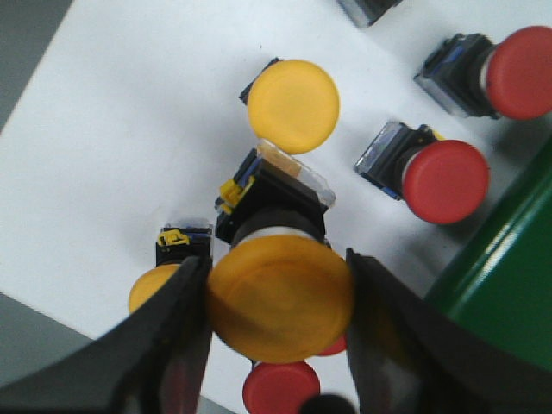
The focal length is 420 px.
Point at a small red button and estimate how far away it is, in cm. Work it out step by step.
Position in the image: (280, 388)
Edges: (243, 387), (319, 387)
Apparent size = 319 - 243 = 76 px
Real size ~ 3.7 cm
Depth = focal length * real size / apparent size = 420 * 3.7 / 76 = 20.4 cm
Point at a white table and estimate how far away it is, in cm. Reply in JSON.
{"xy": [112, 154], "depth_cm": 24.8}
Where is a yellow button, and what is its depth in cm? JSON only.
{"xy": [279, 297], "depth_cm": 10.5}
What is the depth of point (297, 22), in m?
0.240
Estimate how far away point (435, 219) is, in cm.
19.3
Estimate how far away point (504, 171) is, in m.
0.272
